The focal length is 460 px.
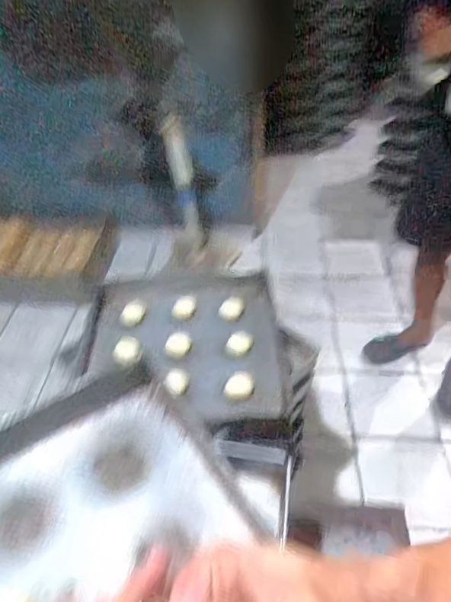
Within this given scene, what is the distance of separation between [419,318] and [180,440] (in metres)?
1.40

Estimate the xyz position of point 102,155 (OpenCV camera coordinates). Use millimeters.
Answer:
(-502, -596, 1886)

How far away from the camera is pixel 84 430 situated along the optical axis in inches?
24.52

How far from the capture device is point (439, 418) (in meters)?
1.58

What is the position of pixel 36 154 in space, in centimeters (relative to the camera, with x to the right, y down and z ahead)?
(-80.3, -62.5, 196.8)

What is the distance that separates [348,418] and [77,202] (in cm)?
148.2

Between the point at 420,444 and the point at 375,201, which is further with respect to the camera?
the point at 375,201

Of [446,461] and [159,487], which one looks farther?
[446,461]

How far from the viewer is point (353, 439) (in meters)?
1.55

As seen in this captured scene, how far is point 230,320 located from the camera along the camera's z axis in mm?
1129

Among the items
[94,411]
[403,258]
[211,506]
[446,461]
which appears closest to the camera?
[211,506]

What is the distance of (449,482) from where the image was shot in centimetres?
148.1

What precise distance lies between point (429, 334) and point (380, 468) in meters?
0.55

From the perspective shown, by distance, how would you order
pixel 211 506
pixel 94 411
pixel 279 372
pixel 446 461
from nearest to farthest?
pixel 211 506
pixel 94 411
pixel 279 372
pixel 446 461

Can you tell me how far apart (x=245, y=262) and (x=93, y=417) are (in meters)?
2.03

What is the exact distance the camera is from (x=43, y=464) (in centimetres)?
59.6

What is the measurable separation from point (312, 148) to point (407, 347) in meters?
1.21

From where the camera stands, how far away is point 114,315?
1.12 m

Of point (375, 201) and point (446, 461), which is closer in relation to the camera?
point (446, 461)

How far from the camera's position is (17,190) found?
7.085ft

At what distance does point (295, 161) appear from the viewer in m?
2.40

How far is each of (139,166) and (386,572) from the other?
6.445ft

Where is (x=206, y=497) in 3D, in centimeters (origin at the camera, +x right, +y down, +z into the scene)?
(-2.2, 23.6, 55.5)
